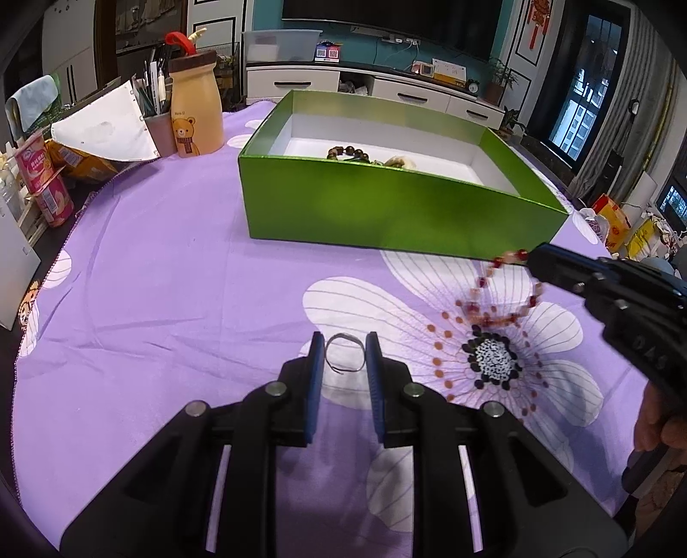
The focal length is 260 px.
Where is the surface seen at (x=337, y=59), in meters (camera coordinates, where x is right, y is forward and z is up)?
(-0.043, 1.342, 1.423)

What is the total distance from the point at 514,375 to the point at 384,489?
4.72 inches

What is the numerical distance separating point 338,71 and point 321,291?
1.751 meters

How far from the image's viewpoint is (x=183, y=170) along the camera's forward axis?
257 mm

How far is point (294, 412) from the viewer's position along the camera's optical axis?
0.072 meters

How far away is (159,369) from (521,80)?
299.0 cm

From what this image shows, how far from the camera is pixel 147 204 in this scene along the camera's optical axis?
21.4 centimetres

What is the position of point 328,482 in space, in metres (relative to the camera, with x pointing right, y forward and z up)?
(-0.008, 0.103, -0.108)

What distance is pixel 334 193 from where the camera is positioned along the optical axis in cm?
16.8

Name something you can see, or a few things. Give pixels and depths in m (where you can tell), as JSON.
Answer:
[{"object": "bracelet", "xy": [502, 292]}, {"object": "pen cup", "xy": [159, 129], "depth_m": 0.247}, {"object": "thin wire ring", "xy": [344, 353]}]

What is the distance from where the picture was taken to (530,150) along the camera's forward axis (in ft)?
6.930

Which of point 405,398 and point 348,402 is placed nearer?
point 405,398

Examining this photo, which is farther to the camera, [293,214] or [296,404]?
[293,214]

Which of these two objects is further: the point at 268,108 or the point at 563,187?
the point at 563,187

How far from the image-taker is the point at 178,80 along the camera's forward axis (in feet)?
0.659

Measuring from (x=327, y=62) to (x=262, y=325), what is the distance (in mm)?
1838

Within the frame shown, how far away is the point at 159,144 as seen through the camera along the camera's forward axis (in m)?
0.264

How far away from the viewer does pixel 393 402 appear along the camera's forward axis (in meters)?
0.076
